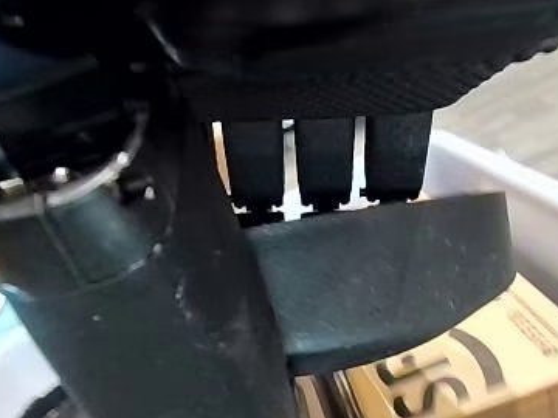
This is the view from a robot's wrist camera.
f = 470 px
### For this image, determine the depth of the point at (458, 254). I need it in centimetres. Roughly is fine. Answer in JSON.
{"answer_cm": 9}

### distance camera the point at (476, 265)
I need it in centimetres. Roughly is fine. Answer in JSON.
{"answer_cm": 9}

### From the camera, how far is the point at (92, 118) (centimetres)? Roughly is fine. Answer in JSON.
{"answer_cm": 6}

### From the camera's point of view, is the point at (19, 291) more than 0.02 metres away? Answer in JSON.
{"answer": true}

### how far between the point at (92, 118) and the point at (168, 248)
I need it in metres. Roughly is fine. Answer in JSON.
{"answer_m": 0.02}

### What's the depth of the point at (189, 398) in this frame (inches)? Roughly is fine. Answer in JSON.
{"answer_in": 3}

